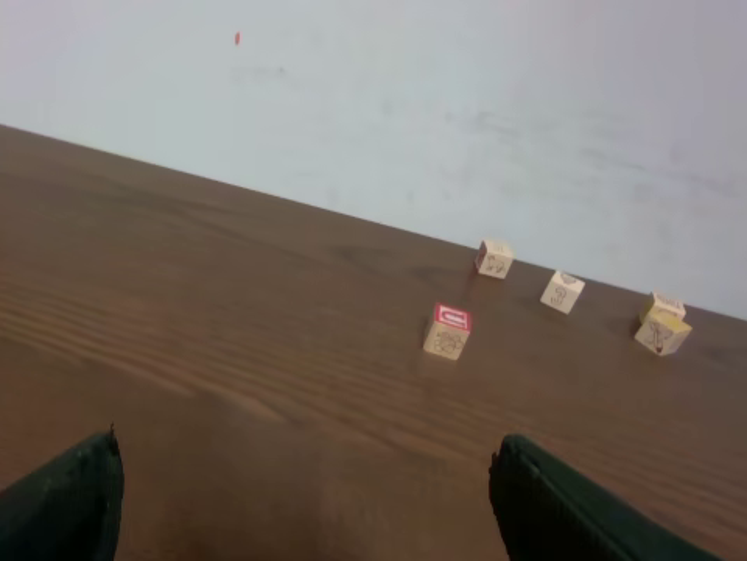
Query: can u tell if the block at (448, 332) is left or right of gripper
Tell me briefly.
Result: Should be right.
Query: How far ahead of your fingertips is the block at (448, 332), counting only the way the gripper faces? Answer in a sentence.
Result: That'd be 27.5 cm.
